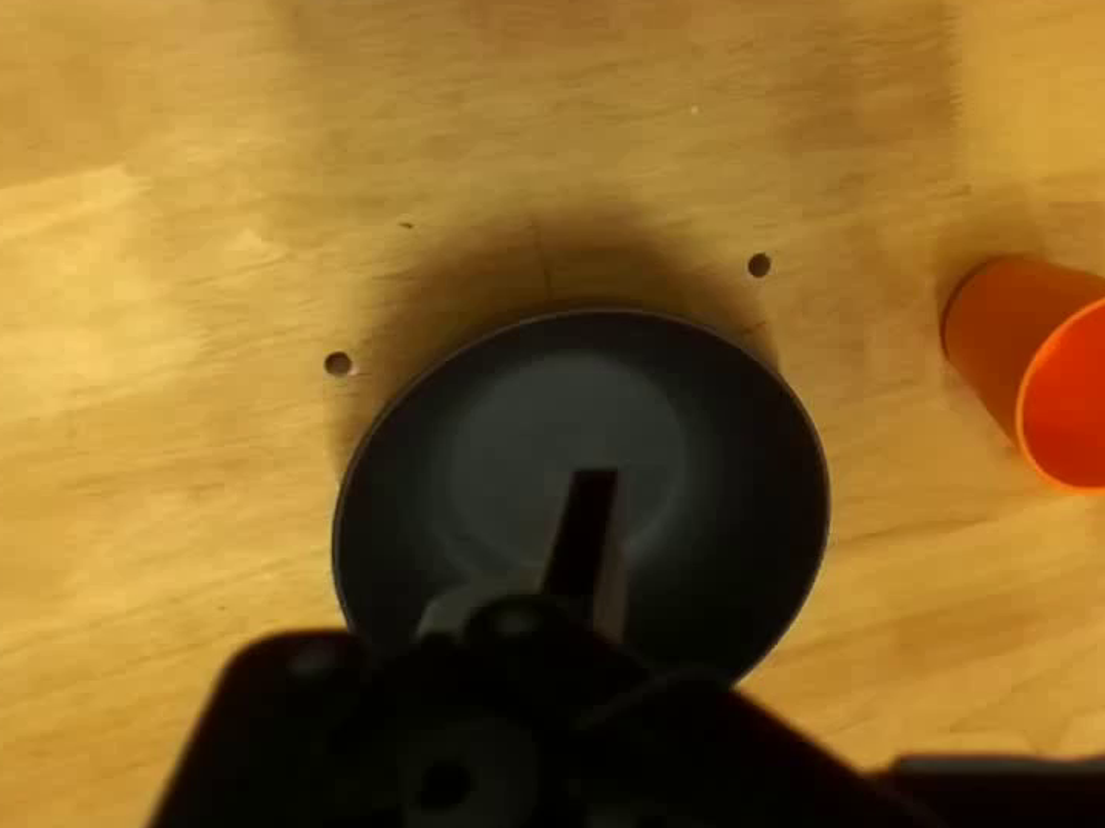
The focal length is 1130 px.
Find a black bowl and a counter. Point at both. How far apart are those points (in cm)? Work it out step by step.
Black bowl: at (555, 423), depth: about 43.6 cm
Counter: at (11, 263), depth: about 37.0 cm
Difference across the image: about 17.7 cm
Depth difference = 43.6 - 37.0 = 6.6 cm
Total distance = sqrt(difference across the image^2 + depth difference^2) = sqrt(17.7^2 + 6.6^2) = 18.9 cm
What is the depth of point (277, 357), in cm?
40.3
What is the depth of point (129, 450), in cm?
40.2
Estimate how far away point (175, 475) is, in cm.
41.0
